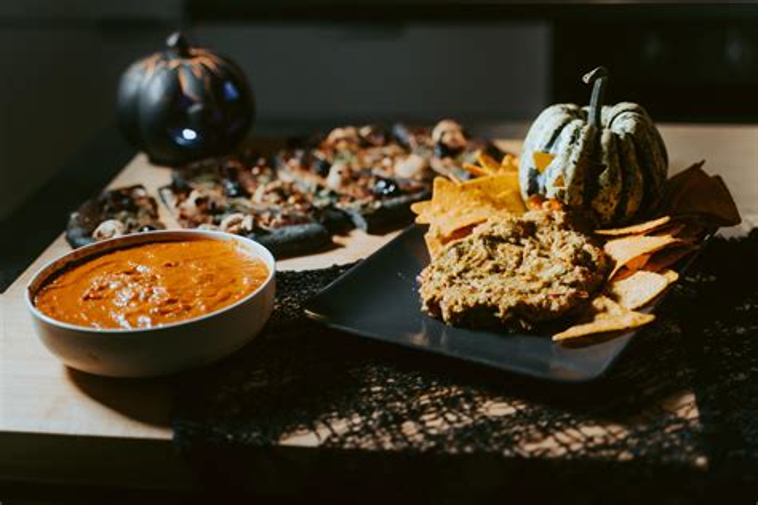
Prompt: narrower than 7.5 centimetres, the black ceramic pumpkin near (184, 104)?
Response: no

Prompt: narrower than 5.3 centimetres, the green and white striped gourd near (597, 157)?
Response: no

